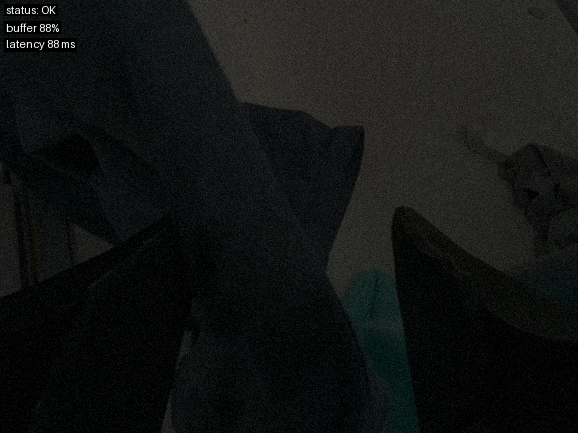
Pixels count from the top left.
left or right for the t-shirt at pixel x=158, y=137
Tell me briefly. Left.
